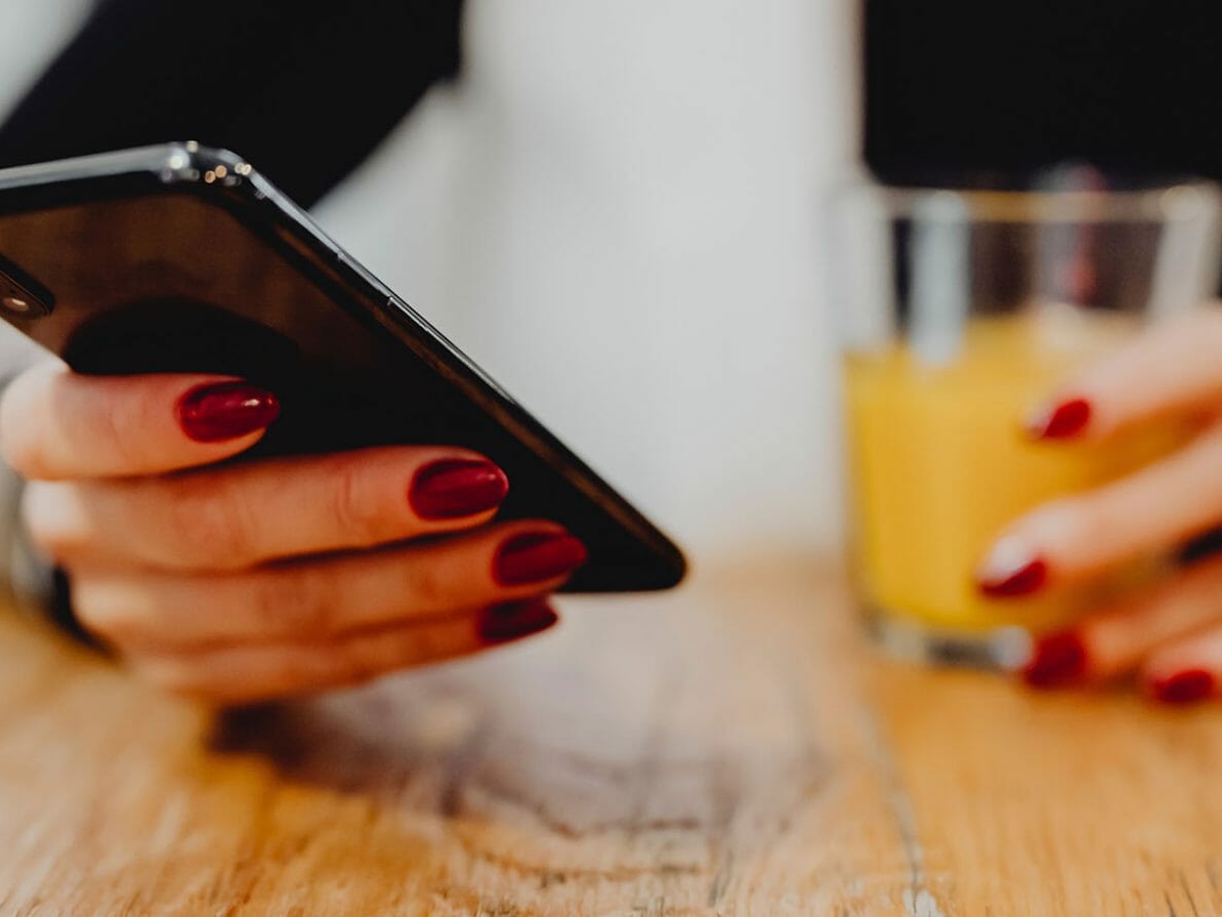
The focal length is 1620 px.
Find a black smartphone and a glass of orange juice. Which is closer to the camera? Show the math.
Black smartphone: pixel (251, 322), depth ≈ 25.2 cm
Glass of orange juice: pixel (986, 371), depth ≈ 39.0 cm
Comparison: 25.2 < 39.0
Closer: black smartphone
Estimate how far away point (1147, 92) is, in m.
0.54
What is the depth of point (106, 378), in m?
0.29
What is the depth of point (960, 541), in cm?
38.8
